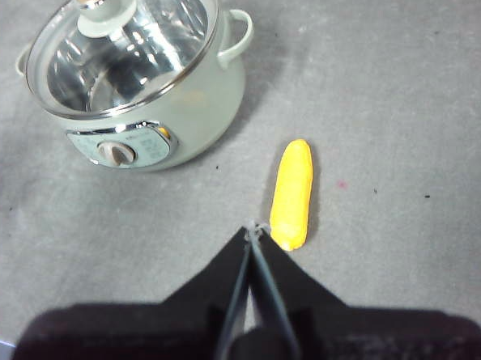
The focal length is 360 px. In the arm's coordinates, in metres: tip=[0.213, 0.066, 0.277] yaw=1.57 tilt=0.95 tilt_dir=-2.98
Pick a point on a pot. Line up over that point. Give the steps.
Pot: pixel (163, 117)
Where the gripper would land: (308, 336)
Gap right in the picture ~ -0.130 m
Gap up in the picture ~ 0.197 m
Picture right, in the arm's axes = (cos(yaw), sin(yaw)) = (cos(1.57), sin(1.57)) = (0.001, 1.000)
Picture up, in the arm's axes = (-sin(yaw), cos(yaw)) = (-1.000, 0.001)
Move = gap right * picture right + gap up * picture up = -0.130 * (0.001, 1.000) + 0.197 * (-1.000, 0.001) = (-0.197, -0.130) m
New position = tip + move = (0.213, 0.066) + (-0.197, -0.130) = (0.016, -0.064) m
Length of the move = sqrt((-0.197)**2 + (-0.130)**2) = 0.236 m
Already lined up (within 0.02 m)? 0.236 >= 0.02, so no
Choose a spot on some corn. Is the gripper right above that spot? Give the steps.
Corn: pixel (293, 192)
Where the gripper would land: (308, 336)
Gap right in the picture ~ -0.004 m
Gap up in the picture ~ 0.135 m
Picture right, in the arm's axes = (cos(yaw), sin(yaw)) = (cos(1.57), sin(1.57)) = (0.001, 1.000)
Picture up, in the arm's axes = (-sin(yaw), cos(yaw)) = (-1.000, 0.001)
Move = gap right * picture right + gap up * picture up = -0.004 * (0.001, 1.000) + 0.135 * (-1.000, 0.001) = (-0.135, -0.004) m
New position = tip + move = (0.213, 0.066) + (-0.135, -0.004) = (0.078, 0.062) m
Length of the move = sqrt((-0.135)**2 + (-0.004)**2) = 0.135 m
Lined up (within 0.02 m)? 0.135 >= 0.02, so no
